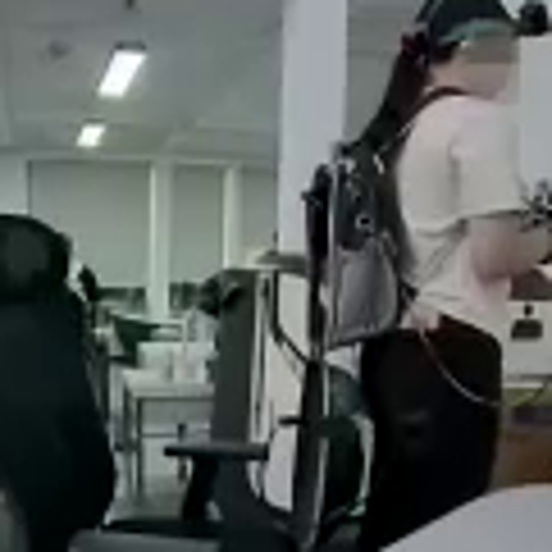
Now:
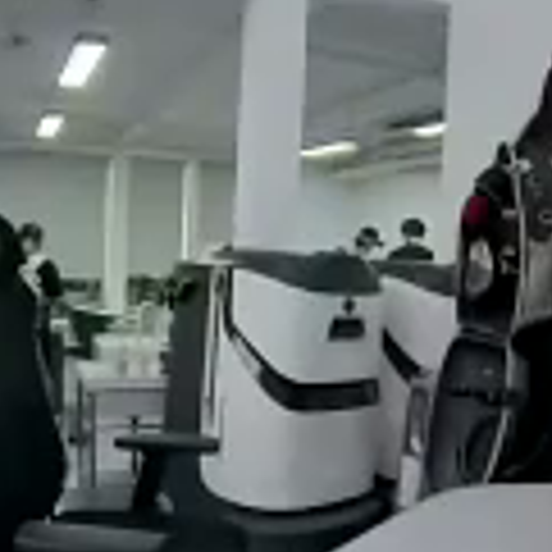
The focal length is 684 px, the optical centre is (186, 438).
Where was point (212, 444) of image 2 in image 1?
[260, 451]
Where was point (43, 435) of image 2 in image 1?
[91, 443]
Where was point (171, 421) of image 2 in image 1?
[218, 428]
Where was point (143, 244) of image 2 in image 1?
[187, 250]
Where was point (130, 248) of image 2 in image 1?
[173, 255]
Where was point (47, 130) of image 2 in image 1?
[89, 138]
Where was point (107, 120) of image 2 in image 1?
[148, 128]
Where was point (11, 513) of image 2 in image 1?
[62, 522]
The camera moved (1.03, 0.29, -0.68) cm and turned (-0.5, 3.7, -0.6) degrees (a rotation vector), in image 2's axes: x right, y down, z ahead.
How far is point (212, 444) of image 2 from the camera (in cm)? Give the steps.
In image 1: (260, 451)
Lens distortion: small
With the camera's turn undone = (260, 451) rotated by (0.5, -3.7, 0.6) degrees = (215, 446)
Disparity in x = 215 - 212 = 3 px, too small to triangulate
Estimated depth ≈ 155.9 cm
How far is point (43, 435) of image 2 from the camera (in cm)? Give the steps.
In image 1: (91, 443)
Lens distortion: small
With the camera's turn undone = (91, 443) rotated by (0.5, -3.7, 0.6) degrees = (45, 436)
Disparity in x = 45 - 43 = 2 px, too small to triangulate
Estimated depth ≈ 143.8 cm
